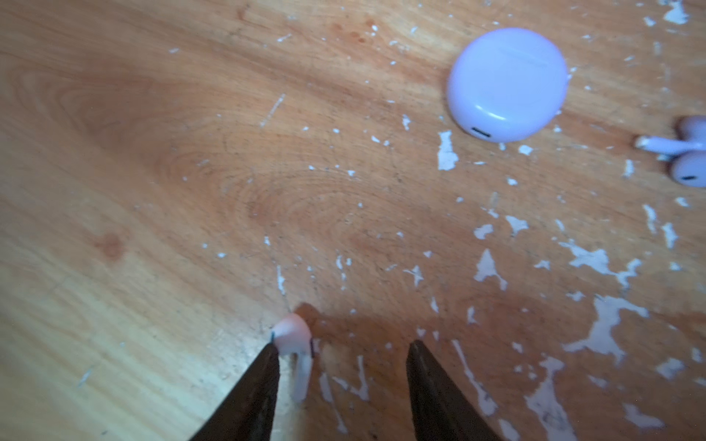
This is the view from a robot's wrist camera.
<question>Teleop here, how wide is the lilac charging case so I can set the jaws (cm)? Number only.</question>
<answer>5</answer>
<question>Say the depth of the lilac charging case. Use cm. Number only.</question>
<answer>11</answer>
